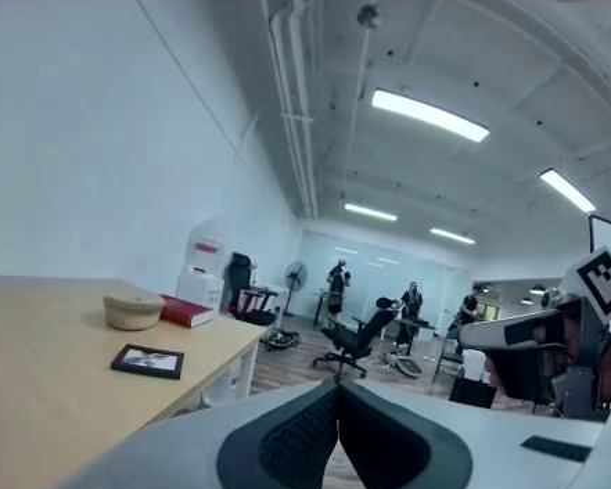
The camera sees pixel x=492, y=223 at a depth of 465 cm.
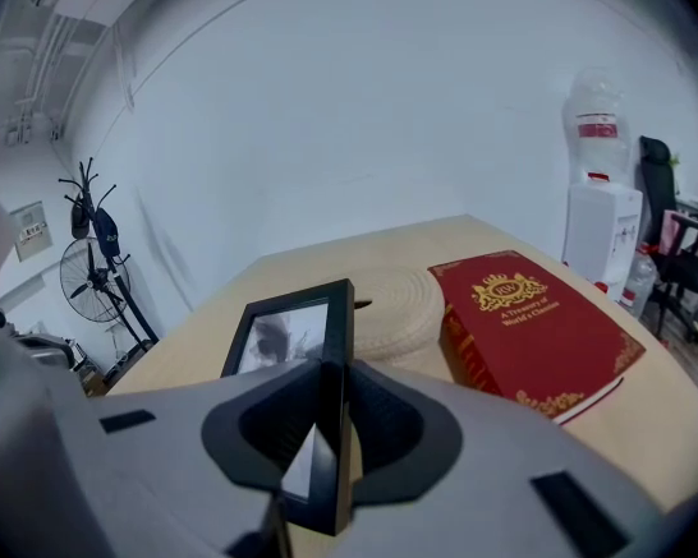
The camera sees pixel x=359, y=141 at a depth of 66 cm.
